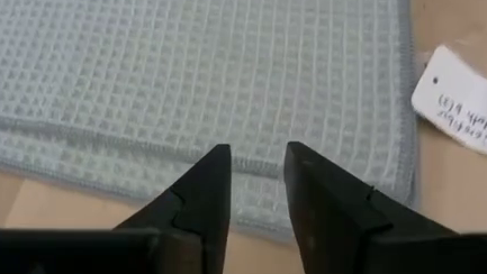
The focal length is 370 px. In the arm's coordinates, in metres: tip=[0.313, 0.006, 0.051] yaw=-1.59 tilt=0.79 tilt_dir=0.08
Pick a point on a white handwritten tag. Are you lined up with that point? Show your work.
White handwritten tag: pixel (477, 108)
Spot straight below the gripper: (258, 198)
Error right in the image ≈ 0.100 m
Error up in the image ≈ 0.037 m
Image right, in the arm's axes = (cos(yaw), sin(yaw)) = (cos(-1.59), sin(-1.59)) = (-0.019, -1.000)
Image up, in the arm's axes = (-sin(yaw), cos(yaw)) = (1.000, -0.019)
Move = error right * image right + error up * image up = 0.100 * (-0.019, -1.000) + 0.037 * (1.000, -0.019) = (0.035, -0.101) m
Goal = tip + move = (0.313, 0.006) + (0.035, -0.101) = (0.348, -0.095) m
Distance to move = sqrt(0.035^2 + (-0.101)^2) = 0.107 m
Lined up (within 0.02 m)? 0.107 >= 0.02, so no
